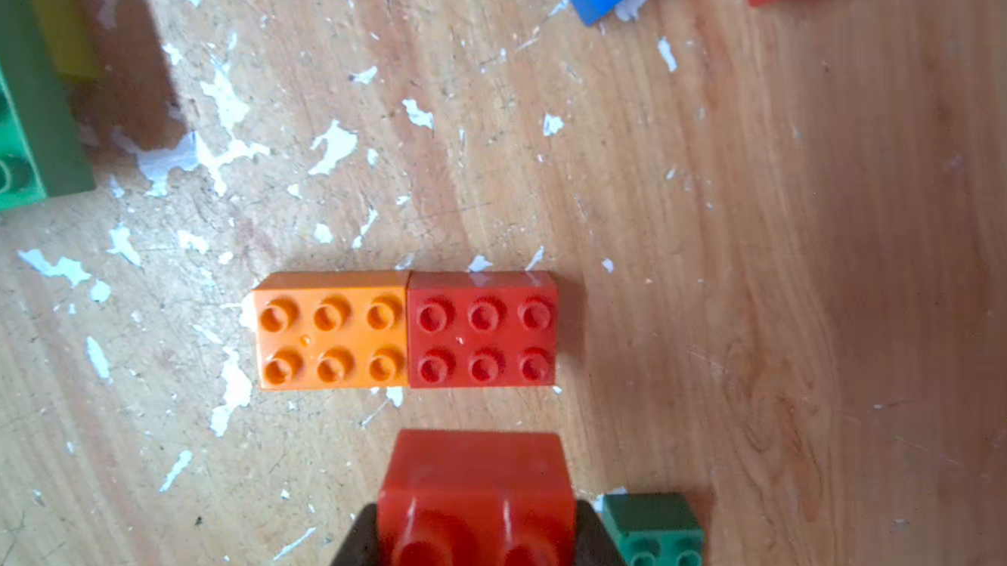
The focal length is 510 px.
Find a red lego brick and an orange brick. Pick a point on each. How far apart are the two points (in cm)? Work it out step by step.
Red lego brick: pixel (484, 317), depth ≈ 16.4 cm
Orange brick: pixel (328, 317), depth ≈ 16.1 cm
Offset in the image plane ≈ 5.0 cm
Depth offset = 16.4 − 16.1 = 0.3 cm
Total distance = √(offset in the image plane² + depth offset²) = √(5.0² + 0.3²) = 5.0 cm
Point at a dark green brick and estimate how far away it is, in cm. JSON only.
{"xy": [651, 522], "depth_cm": 18.6}
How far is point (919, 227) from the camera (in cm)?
18.8
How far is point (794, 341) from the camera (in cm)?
19.3
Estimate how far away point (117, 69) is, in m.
0.16
